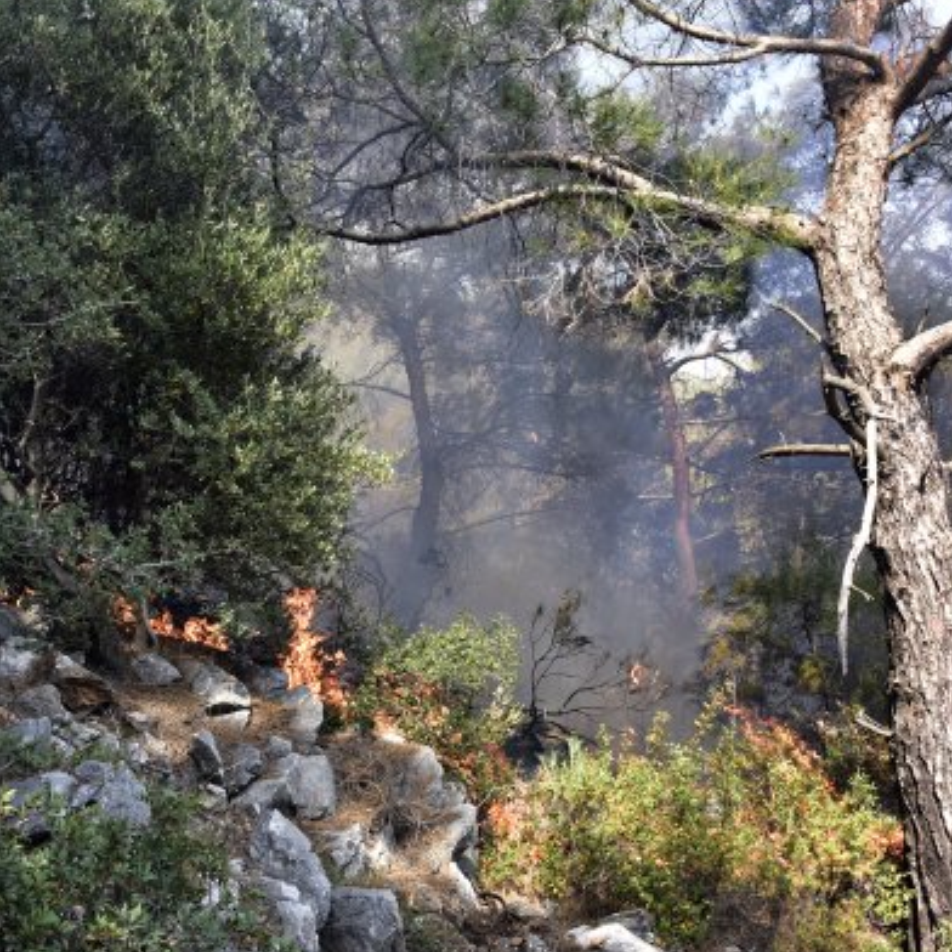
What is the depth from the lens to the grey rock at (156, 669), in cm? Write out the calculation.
Opposite edges: (130, 669), (178, 669)
Real span across the line of sight ≈ 30.2 cm
Span in pixels = 178 - 130 = 48 px
Focal length ≈ 1070 px
Depth = focal length · real span / span in pixels = 1070 · 30.2 / 48 = 673.2 cm
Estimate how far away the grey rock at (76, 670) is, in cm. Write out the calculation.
Opposite edges: (52, 676), (105, 680)
Real span across the line of sight ≈ 29.7 cm
Span in pixels = √((105 - 52)² + (680 - 676)²) = 53 px
Depth = focal length · real span / span in pixels = 1070 · 29.7 / 53 = 599.6 cm
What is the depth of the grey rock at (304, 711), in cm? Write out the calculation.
Opposite edges: (303, 685), (304, 744)
Real span across the line of sight ≈ 38.6 cm
Span in pixels = √((304 - 303)² + (744 - 685)²) = 59 px
Depth = focal length · real span / span in pixels = 1070 · 38.6 / 59 = 700.0 cm
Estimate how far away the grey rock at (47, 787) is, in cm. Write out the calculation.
Opposite edges: (8, 790), (76, 785)
Real span across the line of sight ≈ 26.7 cm
Span in pixels = √((76 - 8)² + (790 - 785)²) = 68 px
Depth = focal length · real span / span in pixels = 1070 · 26.7 / 68 = 420.1 cm
